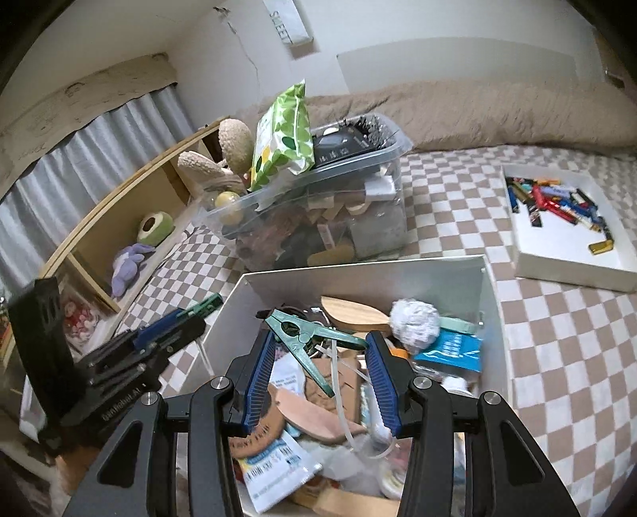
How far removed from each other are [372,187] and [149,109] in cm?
123.9

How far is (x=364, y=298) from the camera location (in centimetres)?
29.7

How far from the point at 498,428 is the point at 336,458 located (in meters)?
0.14

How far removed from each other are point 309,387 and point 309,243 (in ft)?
0.85

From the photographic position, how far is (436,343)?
21.1cm

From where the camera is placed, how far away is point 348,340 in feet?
0.40

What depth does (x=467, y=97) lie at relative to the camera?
526 millimetres

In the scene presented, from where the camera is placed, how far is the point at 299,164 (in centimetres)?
27.3

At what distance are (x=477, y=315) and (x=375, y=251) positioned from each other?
0.747 ft

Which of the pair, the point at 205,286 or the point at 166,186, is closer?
the point at 205,286

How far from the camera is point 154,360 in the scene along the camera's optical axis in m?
0.12

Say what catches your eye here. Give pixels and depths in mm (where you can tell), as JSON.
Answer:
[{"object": "blue packet", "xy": [452, 348], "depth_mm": 201}, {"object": "white box", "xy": [358, 280], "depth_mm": 279}, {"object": "clear plastic bin", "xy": [319, 215]}, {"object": "wooden shelf", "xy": [120, 223], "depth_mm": 716}]

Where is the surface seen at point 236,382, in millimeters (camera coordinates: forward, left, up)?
(78, 30, -39)

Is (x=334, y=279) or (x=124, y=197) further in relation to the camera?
(x=124, y=197)

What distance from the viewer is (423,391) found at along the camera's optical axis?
0.236 feet

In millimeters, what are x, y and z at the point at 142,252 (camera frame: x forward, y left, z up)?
(706, 632, 75)

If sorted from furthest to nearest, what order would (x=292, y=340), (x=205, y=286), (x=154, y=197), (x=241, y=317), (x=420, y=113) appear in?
(x=154, y=197)
(x=420, y=113)
(x=205, y=286)
(x=241, y=317)
(x=292, y=340)

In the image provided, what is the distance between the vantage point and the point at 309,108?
805 mm
